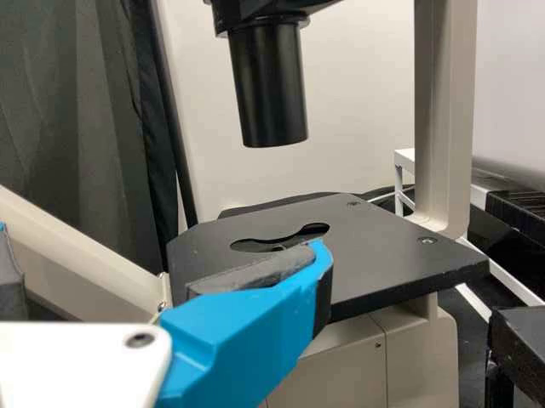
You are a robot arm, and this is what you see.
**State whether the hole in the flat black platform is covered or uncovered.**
The hole in the black platform is uncovered.

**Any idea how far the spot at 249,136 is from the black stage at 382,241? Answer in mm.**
About 117 mm.

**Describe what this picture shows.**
A blue gripper finger with a grey pad is in front of a microscope-like instrument with a flat black platform, a dark cylinder above it and a pale frame.

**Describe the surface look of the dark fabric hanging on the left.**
Dark grey with soft vertical folds

